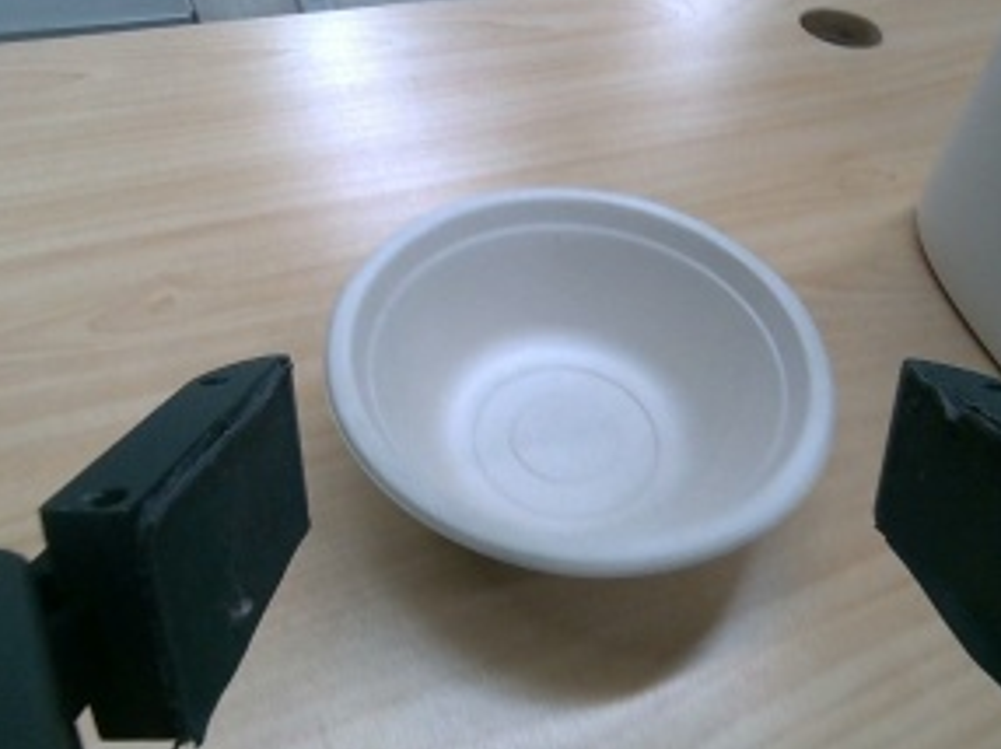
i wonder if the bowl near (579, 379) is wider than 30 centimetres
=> No
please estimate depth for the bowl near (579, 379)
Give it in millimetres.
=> ~250 millimetres
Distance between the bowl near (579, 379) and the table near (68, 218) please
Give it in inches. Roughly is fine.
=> ~8 inches
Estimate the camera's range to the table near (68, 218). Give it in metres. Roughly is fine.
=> ~0.28 metres
